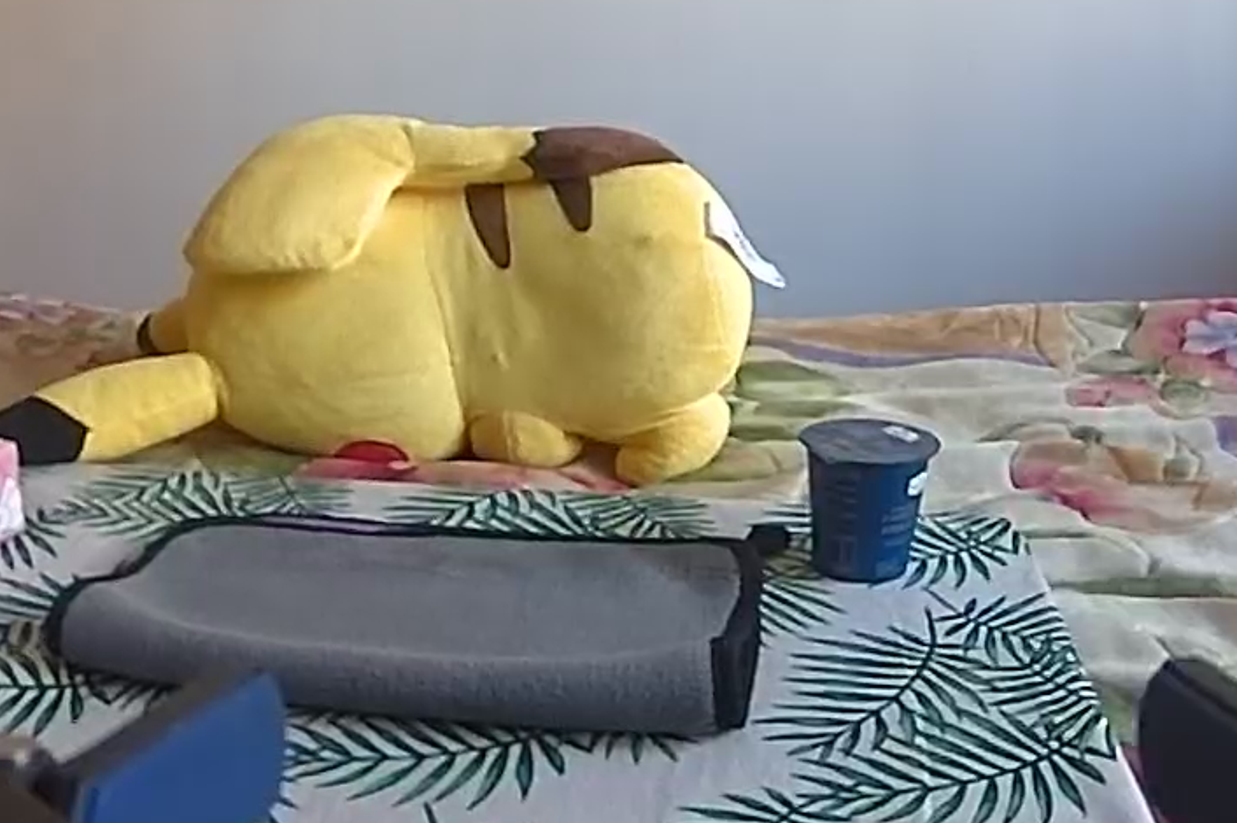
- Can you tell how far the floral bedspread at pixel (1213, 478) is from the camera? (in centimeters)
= 80.8
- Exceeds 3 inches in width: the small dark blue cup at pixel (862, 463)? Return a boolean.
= false
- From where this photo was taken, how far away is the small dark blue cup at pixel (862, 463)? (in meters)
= 0.608
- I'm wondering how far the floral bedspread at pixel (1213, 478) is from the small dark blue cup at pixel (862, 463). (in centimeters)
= 32.6
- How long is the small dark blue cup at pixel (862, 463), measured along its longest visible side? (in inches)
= 3.1
